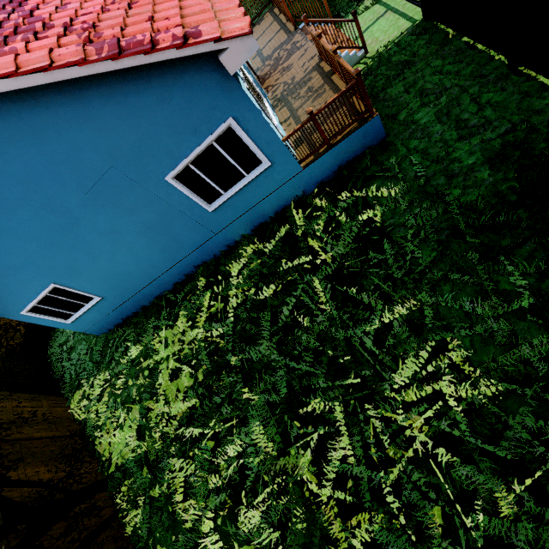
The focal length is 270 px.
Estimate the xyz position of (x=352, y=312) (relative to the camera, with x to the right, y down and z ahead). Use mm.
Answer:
(1647, 810, 5824)

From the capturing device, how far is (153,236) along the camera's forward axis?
7.43 m

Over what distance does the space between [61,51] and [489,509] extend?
8.67 metres

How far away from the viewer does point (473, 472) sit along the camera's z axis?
12.1 ft

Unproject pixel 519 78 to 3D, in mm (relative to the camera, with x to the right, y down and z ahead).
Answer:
(4876, -3902, 5465)

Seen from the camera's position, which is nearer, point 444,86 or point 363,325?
point 363,325

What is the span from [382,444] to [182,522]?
15.7ft

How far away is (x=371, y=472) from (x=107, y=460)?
25.4 ft

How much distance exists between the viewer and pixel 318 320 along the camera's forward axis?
5715mm

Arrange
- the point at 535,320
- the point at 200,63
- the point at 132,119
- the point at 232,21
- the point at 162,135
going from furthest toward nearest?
the point at 162,135, the point at 132,119, the point at 200,63, the point at 232,21, the point at 535,320

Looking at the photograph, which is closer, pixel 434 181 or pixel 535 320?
pixel 535 320

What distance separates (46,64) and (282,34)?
9.18 m

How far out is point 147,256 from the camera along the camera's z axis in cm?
801

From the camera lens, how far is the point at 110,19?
5.01 metres

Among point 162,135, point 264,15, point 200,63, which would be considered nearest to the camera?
point 200,63

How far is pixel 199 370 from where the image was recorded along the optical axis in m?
7.57

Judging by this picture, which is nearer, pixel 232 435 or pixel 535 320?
pixel 535 320

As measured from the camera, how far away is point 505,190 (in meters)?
4.82

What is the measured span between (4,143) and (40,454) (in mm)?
8138

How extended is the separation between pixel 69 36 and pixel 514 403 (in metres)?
8.66

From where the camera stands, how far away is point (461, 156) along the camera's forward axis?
5480 mm

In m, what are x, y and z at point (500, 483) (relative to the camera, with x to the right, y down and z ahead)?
(2.86, 2.65, 3.48)

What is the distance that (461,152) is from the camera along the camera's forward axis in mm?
5520
